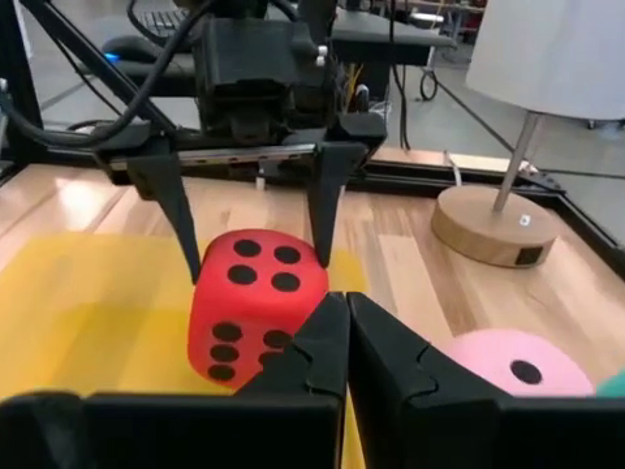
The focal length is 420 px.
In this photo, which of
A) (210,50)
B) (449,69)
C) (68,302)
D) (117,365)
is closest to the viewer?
(210,50)

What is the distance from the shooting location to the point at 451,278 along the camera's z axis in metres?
0.440

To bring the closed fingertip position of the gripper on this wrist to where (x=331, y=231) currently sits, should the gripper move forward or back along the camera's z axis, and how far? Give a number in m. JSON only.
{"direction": "forward", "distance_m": 0.161}

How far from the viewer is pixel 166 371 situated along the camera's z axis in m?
0.305

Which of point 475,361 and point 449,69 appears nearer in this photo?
point 475,361

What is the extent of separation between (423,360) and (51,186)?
56.1cm

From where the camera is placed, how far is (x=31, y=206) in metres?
0.469

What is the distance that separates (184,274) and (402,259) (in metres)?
0.227

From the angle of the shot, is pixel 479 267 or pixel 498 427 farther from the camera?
pixel 479 267

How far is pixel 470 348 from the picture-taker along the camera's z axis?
9.87 inches

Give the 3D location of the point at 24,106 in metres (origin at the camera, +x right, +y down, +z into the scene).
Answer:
(-0.357, -0.159, 0.515)

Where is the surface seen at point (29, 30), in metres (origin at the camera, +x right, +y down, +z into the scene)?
(-0.349, -0.251, 0.512)

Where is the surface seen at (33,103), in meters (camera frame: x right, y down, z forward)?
(-0.350, -0.164, 0.522)

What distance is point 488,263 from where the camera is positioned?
1.536ft

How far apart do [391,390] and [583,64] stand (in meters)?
0.393

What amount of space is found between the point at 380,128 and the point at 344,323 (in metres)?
0.217

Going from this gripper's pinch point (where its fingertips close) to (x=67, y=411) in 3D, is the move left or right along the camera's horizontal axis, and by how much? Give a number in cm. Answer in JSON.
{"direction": "left", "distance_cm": 2.9}

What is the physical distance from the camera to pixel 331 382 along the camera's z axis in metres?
0.061

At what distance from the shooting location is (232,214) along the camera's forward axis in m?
0.499

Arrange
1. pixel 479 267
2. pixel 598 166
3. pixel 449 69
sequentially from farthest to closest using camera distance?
pixel 449 69 → pixel 598 166 → pixel 479 267

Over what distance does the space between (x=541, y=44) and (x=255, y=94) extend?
0.265 meters

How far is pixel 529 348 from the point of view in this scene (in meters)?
0.254

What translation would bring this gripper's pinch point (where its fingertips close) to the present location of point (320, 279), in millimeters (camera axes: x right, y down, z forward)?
(-4, 8, 145)

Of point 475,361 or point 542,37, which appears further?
point 542,37

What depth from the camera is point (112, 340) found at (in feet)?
1.059

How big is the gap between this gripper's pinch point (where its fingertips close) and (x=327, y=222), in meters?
0.163

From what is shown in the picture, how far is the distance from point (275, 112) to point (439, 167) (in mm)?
428
